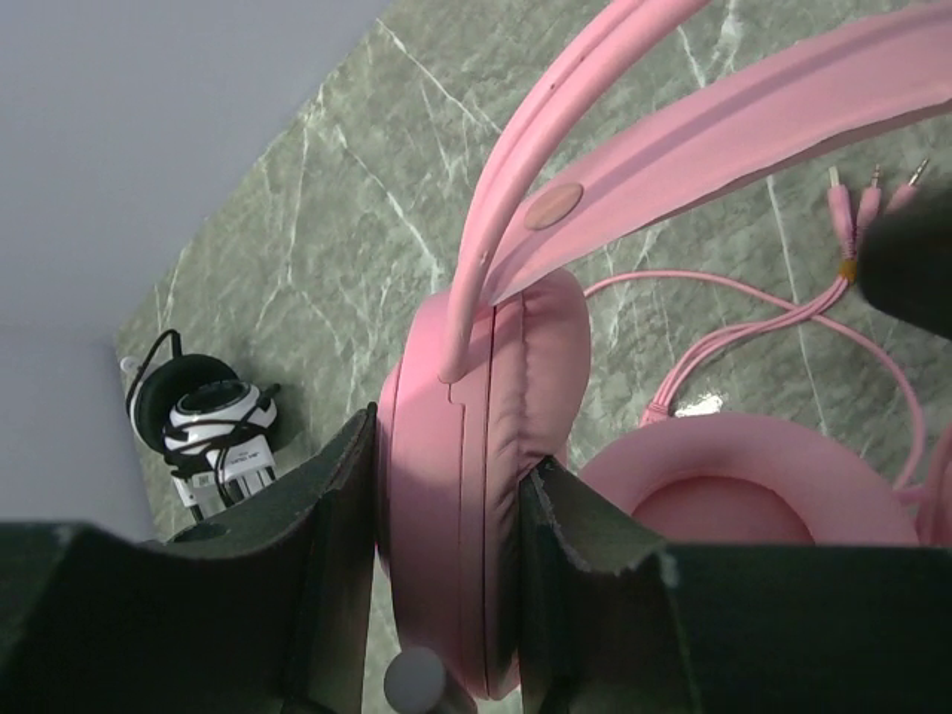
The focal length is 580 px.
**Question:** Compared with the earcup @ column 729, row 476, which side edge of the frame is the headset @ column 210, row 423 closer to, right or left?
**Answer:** Left

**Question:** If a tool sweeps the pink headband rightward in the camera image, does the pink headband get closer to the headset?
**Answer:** No

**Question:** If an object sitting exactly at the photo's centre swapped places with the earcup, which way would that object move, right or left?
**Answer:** Right

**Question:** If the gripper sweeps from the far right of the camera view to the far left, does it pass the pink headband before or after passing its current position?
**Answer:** Before

